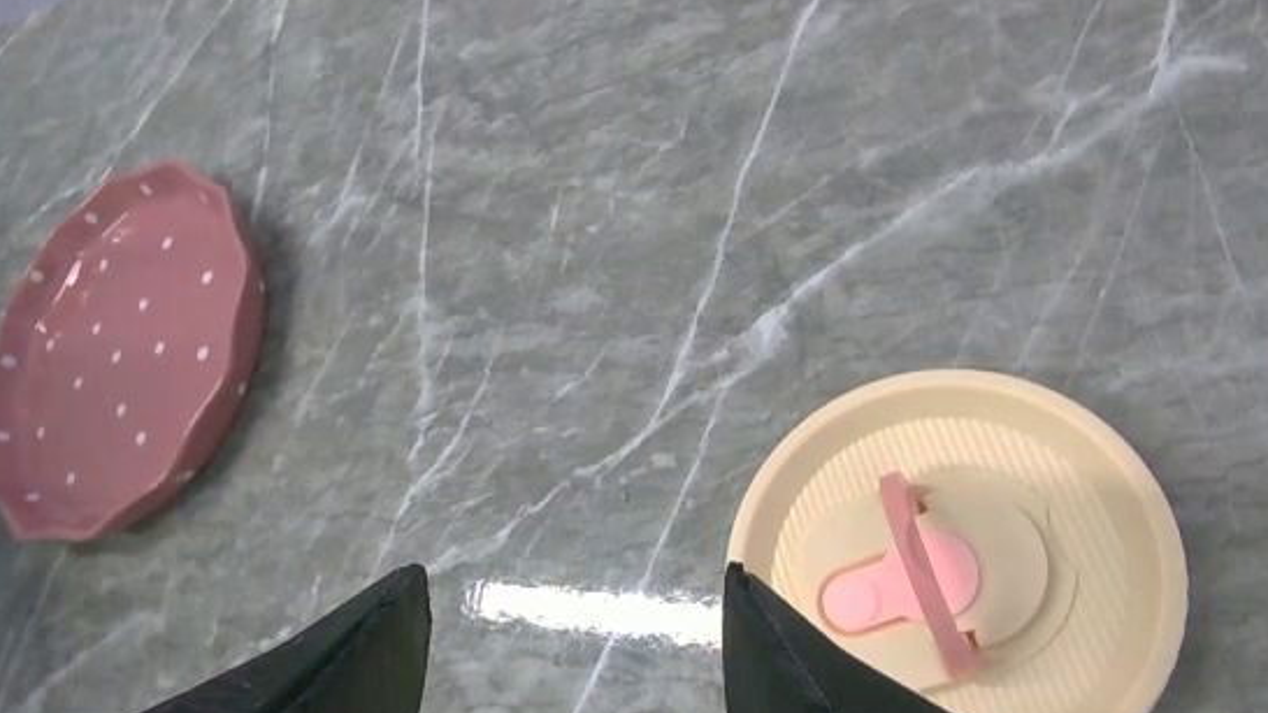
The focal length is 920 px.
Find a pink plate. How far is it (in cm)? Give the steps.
Position in the image: (133, 321)
Edge pixels: (49, 537), (196, 176)
Apparent size = √((196 - 49)² + (537 - 176)²) = 390 px
Actual size ≈ 18.6 cm
Depth = focal length × actual size / apparent size = 920 × 18.6 / 390 = 43.9 cm
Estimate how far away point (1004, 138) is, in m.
0.281
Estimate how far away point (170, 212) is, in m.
0.464
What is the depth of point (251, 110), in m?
0.472
